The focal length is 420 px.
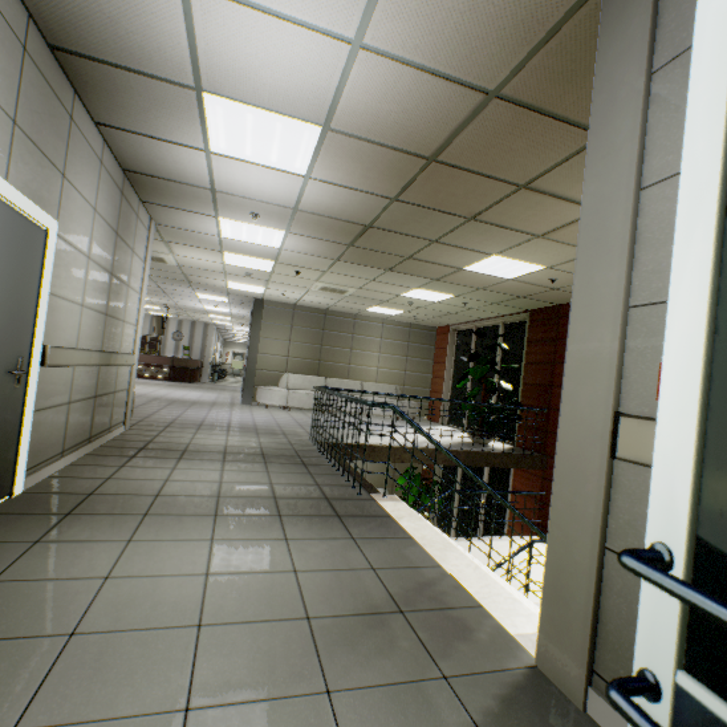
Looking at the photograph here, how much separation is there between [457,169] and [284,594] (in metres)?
3.79

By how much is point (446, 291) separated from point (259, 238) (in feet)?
13.6

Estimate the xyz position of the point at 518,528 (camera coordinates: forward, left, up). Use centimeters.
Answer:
(955, -355, -379)

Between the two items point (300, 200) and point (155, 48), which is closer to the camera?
point (155, 48)

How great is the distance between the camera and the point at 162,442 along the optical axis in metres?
6.05

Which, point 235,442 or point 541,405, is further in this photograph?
point 541,405

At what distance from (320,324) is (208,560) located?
37.5 ft

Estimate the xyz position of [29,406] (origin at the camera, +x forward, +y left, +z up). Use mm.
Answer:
(3445, 2630, -344)

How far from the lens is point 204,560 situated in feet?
8.56

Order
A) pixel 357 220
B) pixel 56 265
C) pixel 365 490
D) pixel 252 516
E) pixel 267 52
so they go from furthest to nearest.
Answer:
pixel 357 220
pixel 365 490
pixel 56 265
pixel 252 516
pixel 267 52

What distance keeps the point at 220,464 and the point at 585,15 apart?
16.6 feet

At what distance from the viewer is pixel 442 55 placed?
269cm

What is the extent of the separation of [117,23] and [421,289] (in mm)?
7164

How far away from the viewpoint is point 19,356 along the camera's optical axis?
10.5 feet

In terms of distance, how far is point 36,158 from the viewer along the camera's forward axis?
315cm

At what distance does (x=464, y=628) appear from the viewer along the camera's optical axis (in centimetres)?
214

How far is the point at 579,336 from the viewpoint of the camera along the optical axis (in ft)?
6.21

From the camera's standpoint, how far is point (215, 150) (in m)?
4.29

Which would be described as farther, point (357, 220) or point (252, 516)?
point (357, 220)

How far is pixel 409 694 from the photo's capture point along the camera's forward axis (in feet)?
5.39

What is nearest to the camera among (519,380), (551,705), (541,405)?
(551,705)

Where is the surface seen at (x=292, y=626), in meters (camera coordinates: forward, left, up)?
(2.01, 0.34, -1.25)

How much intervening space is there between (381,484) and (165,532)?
11905 millimetres
